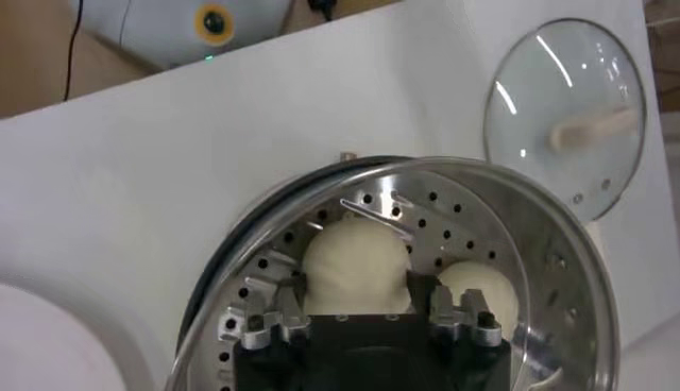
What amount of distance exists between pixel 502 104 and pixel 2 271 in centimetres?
57.0

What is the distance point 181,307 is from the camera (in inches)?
14.44

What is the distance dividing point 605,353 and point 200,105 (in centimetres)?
40.3

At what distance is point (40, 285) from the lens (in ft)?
1.072

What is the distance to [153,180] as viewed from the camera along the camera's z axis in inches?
13.66

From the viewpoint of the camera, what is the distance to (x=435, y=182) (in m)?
0.268

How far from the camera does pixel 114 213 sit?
340 millimetres

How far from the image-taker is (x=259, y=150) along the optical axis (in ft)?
1.226

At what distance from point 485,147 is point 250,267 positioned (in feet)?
1.149

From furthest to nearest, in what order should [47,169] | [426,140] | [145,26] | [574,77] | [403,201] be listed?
[145,26]
[574,77]
[426,140]
[47,169]
[403,201]

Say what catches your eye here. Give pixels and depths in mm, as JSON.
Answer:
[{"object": "baozi", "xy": [356, 260], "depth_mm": 230}]

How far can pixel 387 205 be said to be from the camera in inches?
10.20

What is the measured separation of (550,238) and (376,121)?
0.746ft

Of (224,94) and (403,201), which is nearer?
(403,201)

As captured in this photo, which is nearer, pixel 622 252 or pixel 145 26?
pixel 622 252

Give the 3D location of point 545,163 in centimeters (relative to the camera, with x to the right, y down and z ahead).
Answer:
(28.2, -5.4, 48.4)

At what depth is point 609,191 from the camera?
52.2cm

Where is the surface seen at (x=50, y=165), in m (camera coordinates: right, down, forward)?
(-0.271, -0.034, 0.321)
